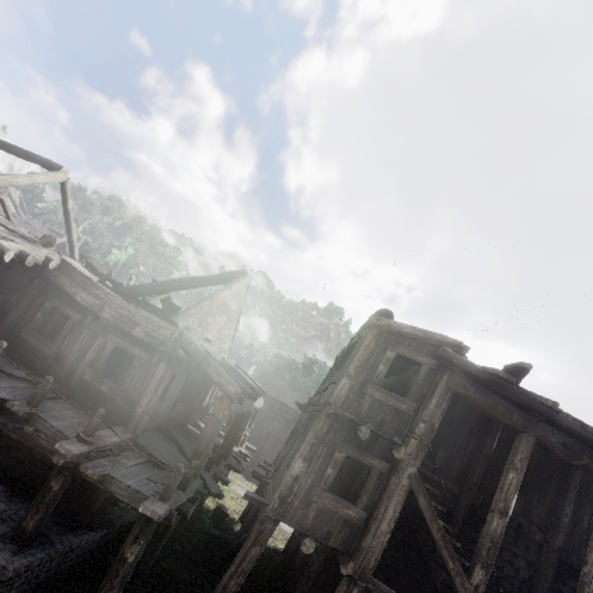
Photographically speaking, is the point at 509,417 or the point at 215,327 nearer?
the point at 509,417

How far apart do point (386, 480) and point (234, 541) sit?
6.44 metres

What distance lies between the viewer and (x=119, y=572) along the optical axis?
8932 millimetres

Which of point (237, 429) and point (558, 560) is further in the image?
point (237, 429)

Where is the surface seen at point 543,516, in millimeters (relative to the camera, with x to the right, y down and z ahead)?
(6714, 6028, 12729)

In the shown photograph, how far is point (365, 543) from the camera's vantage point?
10.3 metres

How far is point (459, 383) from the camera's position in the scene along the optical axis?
37.2 ft

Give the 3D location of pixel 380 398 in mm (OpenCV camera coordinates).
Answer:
(2072, 2562, 11358)

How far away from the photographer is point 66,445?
9188 mm

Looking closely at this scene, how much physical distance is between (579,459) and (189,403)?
1205 centimetres

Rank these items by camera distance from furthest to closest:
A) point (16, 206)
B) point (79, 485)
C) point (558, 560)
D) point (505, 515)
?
point (16, 206) → point (558, 560) → point (79, 485) → point (505, 515)

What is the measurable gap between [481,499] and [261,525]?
6.44 m

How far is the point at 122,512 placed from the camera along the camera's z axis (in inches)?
548

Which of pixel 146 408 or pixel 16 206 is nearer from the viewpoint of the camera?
pixel 146 408

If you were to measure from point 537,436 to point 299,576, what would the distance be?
8341 millimetres

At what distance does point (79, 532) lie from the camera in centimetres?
1098

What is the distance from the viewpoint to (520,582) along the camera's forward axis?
12249 millimetres

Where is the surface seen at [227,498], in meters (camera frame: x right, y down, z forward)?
(-3.13, 9.09, 20.18)

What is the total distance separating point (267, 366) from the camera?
2671 inches

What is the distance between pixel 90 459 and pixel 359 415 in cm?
629

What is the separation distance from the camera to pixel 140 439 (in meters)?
12.3

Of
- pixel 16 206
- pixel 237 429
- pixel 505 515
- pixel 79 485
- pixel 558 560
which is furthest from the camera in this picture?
pixel 16 206

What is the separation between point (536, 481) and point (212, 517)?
11151mm
